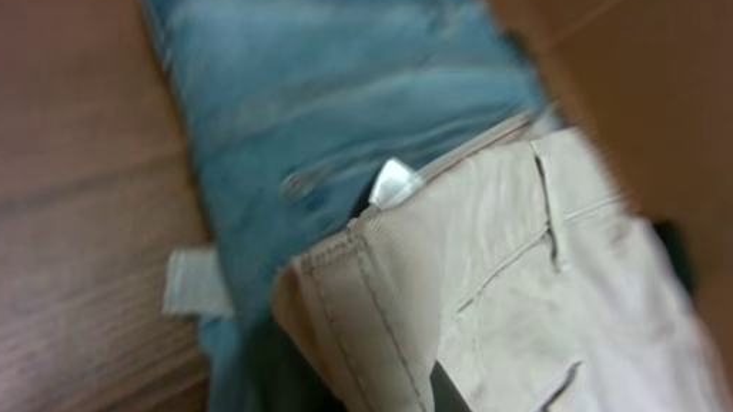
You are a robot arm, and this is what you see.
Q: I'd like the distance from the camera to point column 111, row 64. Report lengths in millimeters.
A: Its depth is about 207 mm.
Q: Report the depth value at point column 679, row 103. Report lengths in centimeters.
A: 30.1 cm.
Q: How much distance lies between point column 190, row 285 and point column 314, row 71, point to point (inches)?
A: Approximately 4.0 in.
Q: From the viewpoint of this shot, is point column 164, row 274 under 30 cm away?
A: yes
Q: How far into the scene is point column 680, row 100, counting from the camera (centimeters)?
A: Its depth is about 30.0 cm.
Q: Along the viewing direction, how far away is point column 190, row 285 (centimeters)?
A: 18.9 cm or so.
